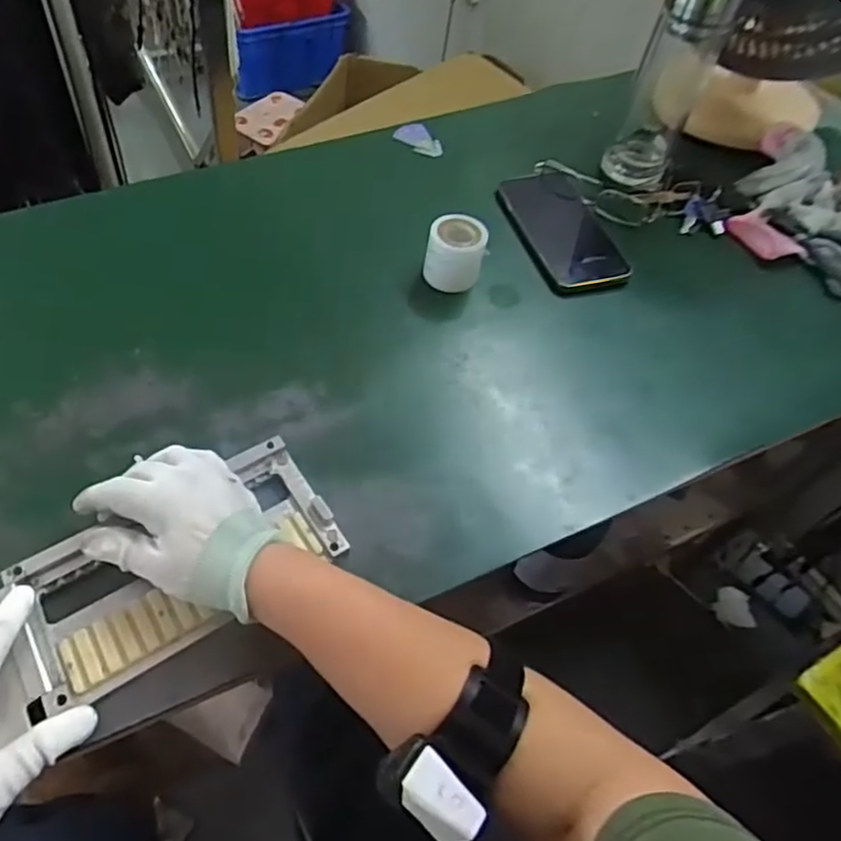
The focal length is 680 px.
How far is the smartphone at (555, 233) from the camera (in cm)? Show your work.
Edge pixels: (524, 176), (597, 289)
Physical size across the view ≈ 13.2 cm
Size in pixels = √((597 - 524)² + (289 - 176)²) = 135 px
Depth = focal length · physical size / size in pixels = 680 · 13.2 / 135 = 66.5 cm
